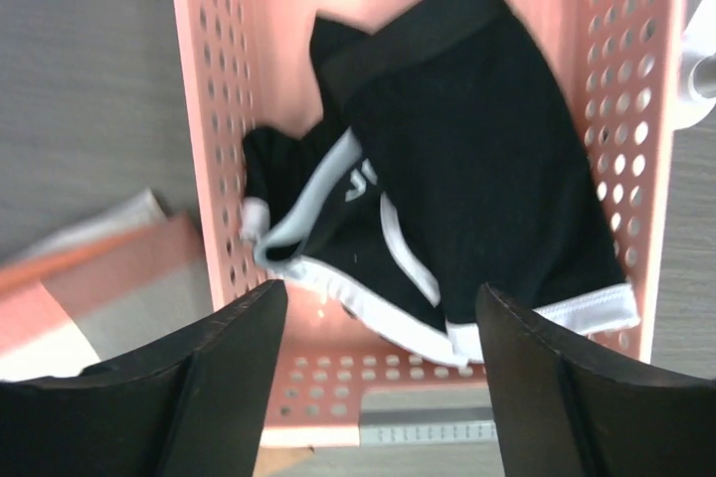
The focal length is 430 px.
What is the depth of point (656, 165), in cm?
18.7
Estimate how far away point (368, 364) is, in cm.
27.4
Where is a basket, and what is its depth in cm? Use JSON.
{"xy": [204, 149], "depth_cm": 18.8}
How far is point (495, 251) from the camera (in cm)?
21.9
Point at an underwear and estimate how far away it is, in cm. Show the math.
Pixel: (480, 169)
Opposite edges: (243, 228), (583, 145)
Span in pixels = √((583 − 243)² + (228 − 145)²) = 350 px
True span ≈ 18.5 cm
Depth = focal length × true span / span in pixels = 430 × 18.5 / 350 = 22.7 cm
